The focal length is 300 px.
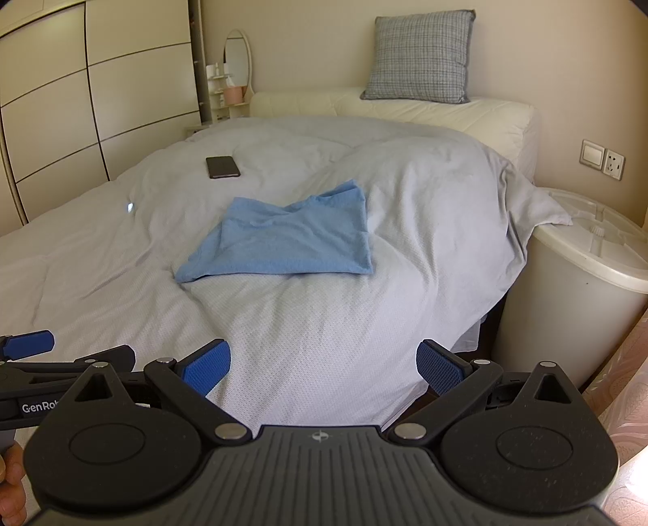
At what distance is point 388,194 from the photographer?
0.54 m

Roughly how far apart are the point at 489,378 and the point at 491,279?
0.55 metres

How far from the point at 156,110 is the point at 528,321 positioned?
6.714 ft

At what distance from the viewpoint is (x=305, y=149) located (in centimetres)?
78.1

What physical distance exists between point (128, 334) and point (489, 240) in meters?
0.63

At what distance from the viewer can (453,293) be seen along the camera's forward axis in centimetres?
48.7

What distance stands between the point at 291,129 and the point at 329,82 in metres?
0.43

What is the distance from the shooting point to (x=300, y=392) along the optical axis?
312 millimetres

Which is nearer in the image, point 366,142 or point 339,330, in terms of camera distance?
point 339,330

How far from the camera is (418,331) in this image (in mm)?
428

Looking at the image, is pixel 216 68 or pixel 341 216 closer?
pixel 341 216

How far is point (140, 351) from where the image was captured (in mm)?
319

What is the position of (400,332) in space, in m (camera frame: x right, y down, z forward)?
(0.108, 0.077, 0.400)

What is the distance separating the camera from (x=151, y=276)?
45.0 cm

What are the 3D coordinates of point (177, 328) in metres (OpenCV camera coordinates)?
(-0.180, 0.067, 0.347)

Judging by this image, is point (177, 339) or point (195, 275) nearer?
point (177, 339)

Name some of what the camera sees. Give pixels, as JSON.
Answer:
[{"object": "white bin", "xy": [583, 283]}]

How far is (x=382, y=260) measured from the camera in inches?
17.03
